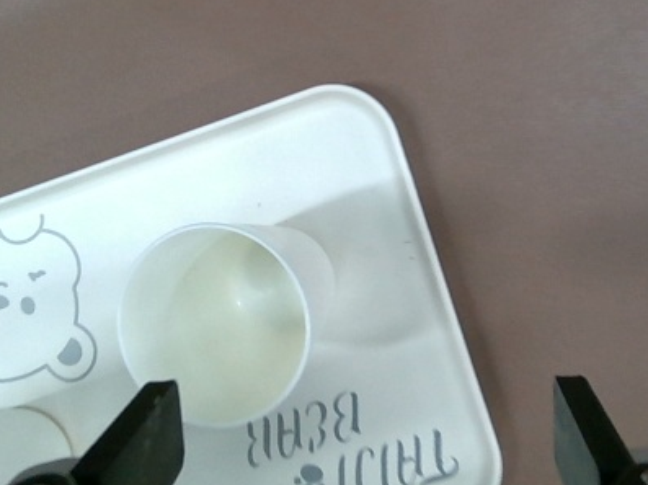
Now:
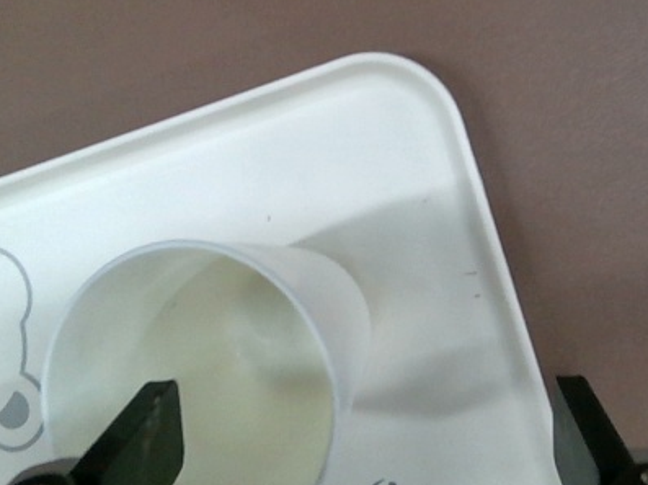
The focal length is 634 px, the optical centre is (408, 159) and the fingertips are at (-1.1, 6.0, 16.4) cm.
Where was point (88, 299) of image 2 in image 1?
[140, 271]
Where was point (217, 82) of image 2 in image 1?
[217, 103]
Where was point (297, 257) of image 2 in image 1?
[282, 232]
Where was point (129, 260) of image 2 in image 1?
[167, 240]
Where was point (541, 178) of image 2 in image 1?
[455, 172]
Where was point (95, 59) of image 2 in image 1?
[122, 87]
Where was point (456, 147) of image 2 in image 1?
[393, 152]
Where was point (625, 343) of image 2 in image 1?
[517, 289]
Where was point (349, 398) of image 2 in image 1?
[320, 330]
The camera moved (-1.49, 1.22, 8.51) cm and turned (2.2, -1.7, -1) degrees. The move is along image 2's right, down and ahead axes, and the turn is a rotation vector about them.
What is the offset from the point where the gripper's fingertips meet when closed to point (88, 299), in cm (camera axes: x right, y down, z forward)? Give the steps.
In image 1: (140, 271)
Lens distortion: small
Corrected for the turn = (140, 271) rotated by (-2.2, 1.7, 1) degrees = (158, 290)
Shift in x = 158 − 88 = 70 px
Pixels from centre = 158 − 408 = -250 px
Depth = (focal length × move right − pixels from centre × move ahead) ÷ shift = (634 × (-1.49) − (-250) × 8.51) ÷ 70 = (-944.66 − (-2127.5)) ÷ 70 = 1182.84 ÷ 70 = 16.9 cm
Right of the camera = (x − centre x) × depth ÷ focal length = (88 − 408) × 16.9 ÷ 634 = -8.5 cm
Down from the camera = (y − centre y) × depth ÷ focal length = (299 − 159) × 16.9 ÷ 634 = 3.7 cm
From the fingertips = (right, down, depth) − fingertips = (-8.5, 3.7, 16.9) − (-1.1, 6.0, 16.4) = (-7.4, -2.3, 0.5) cm
Between the fingers? no
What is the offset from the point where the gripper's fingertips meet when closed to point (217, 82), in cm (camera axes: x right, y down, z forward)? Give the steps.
In image 1: (217, 103)
Lens distortion: small
Corrected for the turn = (217, 103) rotated by (-2.2, 1.7, 1) degrees = (239, 125)
Shift in y = 125 − 82 = 43 px
Pixels from centre = 125 − 159 = -34 px
Depth = (focal length × move down − pixels from centre × move ahead) ÷ shift = (634 × 1.22 − (-34) × 8.51) ÷ 43 = (773.48 − (-289.34)) ÷ 43 = 1062.82 ÷ 43 = 24.7 cm
Right of the camera = (x − centre x) × depth ÷ focal length = (217 − 408) × 24.7 ÷ 634 = -7.4 cm
Down from the camera = (y − centre y) × depth ÷ focal length = (82 − 159) × 24.7 ÷ 634 = -3.0 cm
From the fingertips = (right, down, depth) − fingertips = (-7.4, -3.0, 24.7) − (-1.1, 6.0, 16.4) = (-6.3, -9.0, 8.3) cm
Between the fingers? no
